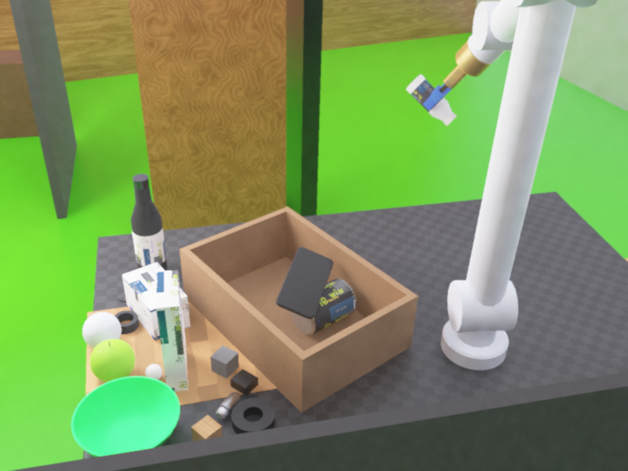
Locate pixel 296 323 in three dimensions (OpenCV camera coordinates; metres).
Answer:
(-0.033, 0.165, 1.291)

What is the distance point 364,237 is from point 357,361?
0.45m

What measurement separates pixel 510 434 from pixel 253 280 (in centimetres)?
75.2

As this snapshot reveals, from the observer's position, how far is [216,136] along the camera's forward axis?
7.989 feet

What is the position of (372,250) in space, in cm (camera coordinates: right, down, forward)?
(13.1, 3.3, 153.2)

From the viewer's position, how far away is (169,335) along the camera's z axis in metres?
1.09

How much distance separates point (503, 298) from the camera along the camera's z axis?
1.17m

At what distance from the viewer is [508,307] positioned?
1.17 meters

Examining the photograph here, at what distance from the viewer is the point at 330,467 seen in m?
0.73

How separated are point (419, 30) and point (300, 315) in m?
4.47

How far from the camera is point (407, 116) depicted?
4.09 metres

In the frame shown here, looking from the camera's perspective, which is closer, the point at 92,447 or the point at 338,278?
the point at 92,447

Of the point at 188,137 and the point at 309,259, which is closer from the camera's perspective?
the point at 309,259

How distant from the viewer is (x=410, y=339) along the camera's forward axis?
125.8 cm

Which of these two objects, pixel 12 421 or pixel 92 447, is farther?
pixel 12 421

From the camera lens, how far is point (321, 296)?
1.26 metres

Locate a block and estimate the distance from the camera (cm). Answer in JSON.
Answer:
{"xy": [244, 381], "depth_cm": 116.0}

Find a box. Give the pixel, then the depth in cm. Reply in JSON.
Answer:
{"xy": [172, 330], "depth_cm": 108.8}

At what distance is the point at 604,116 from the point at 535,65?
359.1 centimetres
